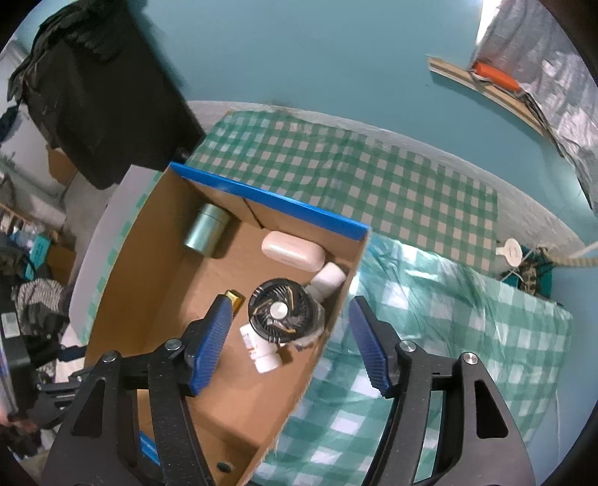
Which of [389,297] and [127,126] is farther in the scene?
[127,126]

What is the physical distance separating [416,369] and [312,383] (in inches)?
8.25

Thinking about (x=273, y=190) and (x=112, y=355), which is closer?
(x=112, y=355)

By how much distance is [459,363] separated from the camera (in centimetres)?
6.1

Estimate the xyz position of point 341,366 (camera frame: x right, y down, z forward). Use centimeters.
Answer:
(5.9, 14.4, 23.3)

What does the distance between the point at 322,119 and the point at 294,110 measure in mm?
116

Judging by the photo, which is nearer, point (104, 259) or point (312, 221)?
point (312, 221)

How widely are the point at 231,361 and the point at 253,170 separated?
2.150ft

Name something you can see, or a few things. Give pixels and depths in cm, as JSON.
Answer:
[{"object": "green can", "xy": [207, 232], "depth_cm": 27.5}, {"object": "black round fan", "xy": [280, 310], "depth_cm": 19.0}, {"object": "white case", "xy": [293, 252], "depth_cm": 24.9}]

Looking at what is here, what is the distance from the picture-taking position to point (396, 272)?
258mm

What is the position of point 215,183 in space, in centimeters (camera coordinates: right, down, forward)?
(-7.4, -5.8, 21.8)

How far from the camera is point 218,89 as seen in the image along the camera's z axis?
0.781 metres

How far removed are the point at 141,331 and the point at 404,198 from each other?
73.2cm

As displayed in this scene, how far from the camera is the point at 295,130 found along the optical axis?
2.555 ft

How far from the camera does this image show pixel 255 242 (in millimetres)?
299

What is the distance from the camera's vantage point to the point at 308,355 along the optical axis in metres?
0.242

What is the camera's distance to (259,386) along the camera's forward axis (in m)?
0.237

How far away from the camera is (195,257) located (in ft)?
1.000
